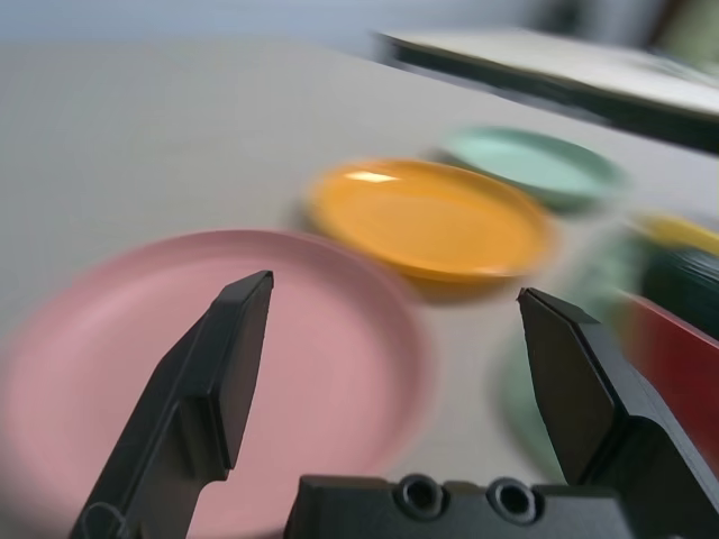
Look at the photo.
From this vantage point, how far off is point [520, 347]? 0.274 m
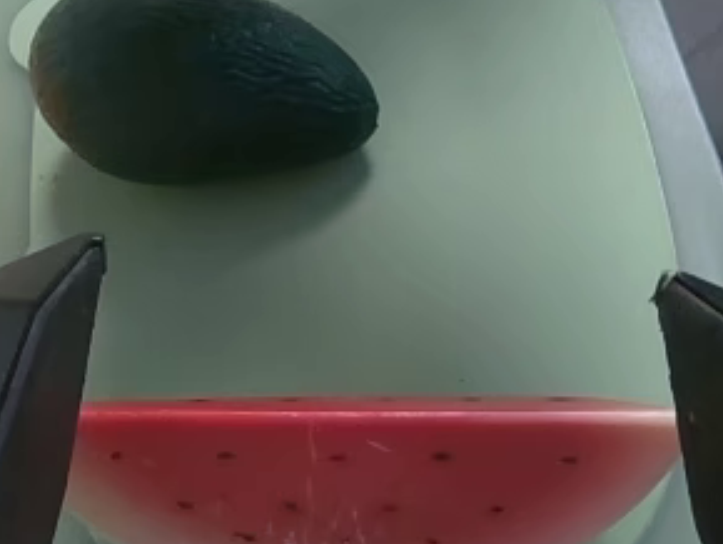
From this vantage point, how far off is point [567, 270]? 0.242 m
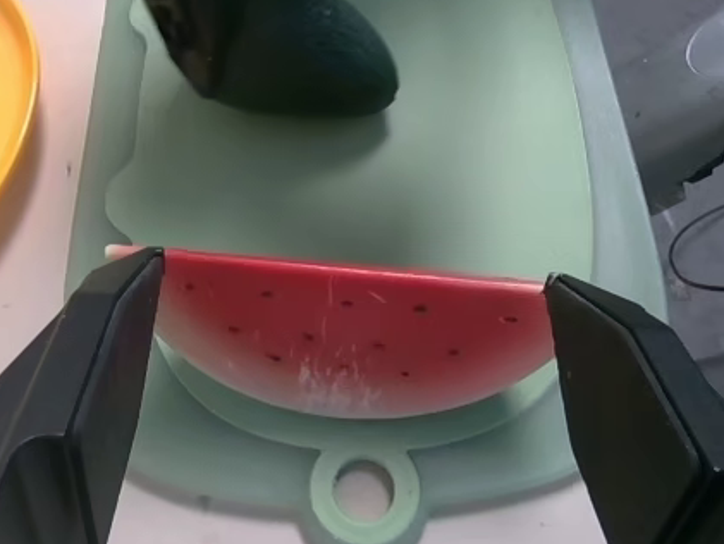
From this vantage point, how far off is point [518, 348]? 0.168 m
